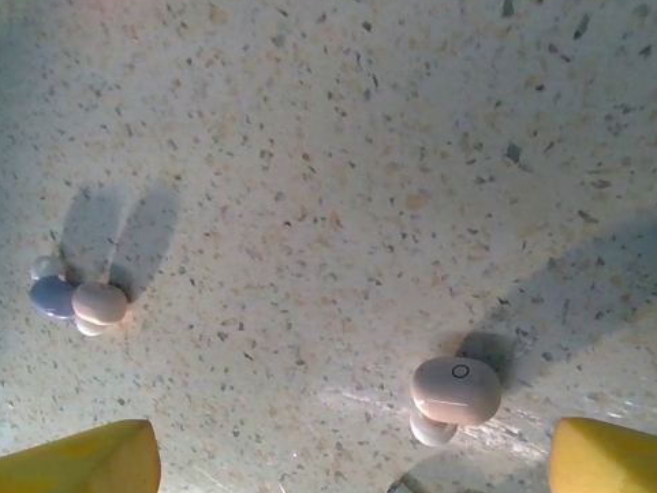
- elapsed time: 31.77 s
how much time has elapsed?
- 31.77 s
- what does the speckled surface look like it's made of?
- It looks like terrazzo or a similar speckled stone composite.
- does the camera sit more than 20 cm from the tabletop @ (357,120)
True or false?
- False
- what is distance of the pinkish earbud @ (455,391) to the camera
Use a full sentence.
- The image puts the pinkish earbud @ (455,391) at a depth of 12.5 cm.
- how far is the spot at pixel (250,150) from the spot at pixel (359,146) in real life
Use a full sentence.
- The Euclidean distance from the spot at pixel (359,146) to the spot at pixel (250,150) measures 3.7 cm.
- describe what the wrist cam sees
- Two yellow gripper fingers over a speckled pale surface, with a pinkish earbud-like item near the right finger, a blue and a pinkish one together at left, and part of a dark object at the bottom edge.
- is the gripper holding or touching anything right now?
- nothing, the jaws are empty
